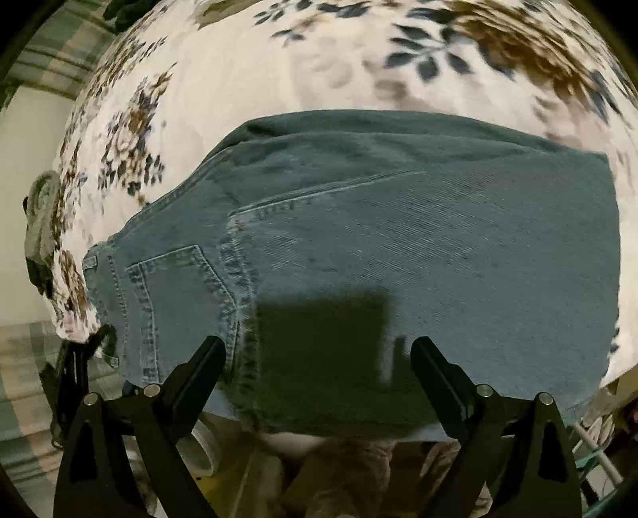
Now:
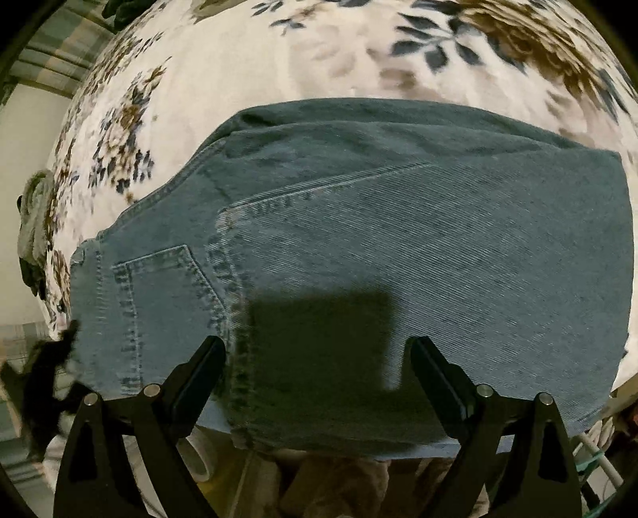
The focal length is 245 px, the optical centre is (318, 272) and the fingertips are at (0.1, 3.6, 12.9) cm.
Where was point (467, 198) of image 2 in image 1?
[450, 201]
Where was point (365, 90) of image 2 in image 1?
[361, 100]
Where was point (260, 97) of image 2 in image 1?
[262, 106]
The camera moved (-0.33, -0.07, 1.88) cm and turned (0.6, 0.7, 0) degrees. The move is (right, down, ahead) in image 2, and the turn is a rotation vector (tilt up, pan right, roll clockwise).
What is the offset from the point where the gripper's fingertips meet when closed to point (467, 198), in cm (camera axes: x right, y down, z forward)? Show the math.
Same point in image 1: (450, 201)
Lens distortion: too large to triangulate
Estimated depth: about 11.3 cm
Right of the camera: about 8.3 cm
Down from the camera: about -4.2 cm
From the fingertips = (right, down, depth) - fingertips = (8.3, -4.2, 11.3) - (0.1, 3.6, 12.9) = (8.2, -7.8, -1.6) cm
Between the fingers? no
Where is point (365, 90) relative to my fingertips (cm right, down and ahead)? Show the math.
Same point in image 1: (361, 100)
Lens distortion: too large to triangulate
Estimated depth: about 14.6 cm
Right of the camera: about 3.6 cm
Down from the camera: about -14.0 cm
From the fingertips = (right, down, depth) - fingertips = (3.6, -14.0, 14.6) - (0.1, 3.6, 12.9) = (3.5, -17.6, 1.7) cm
Between the fingers? no
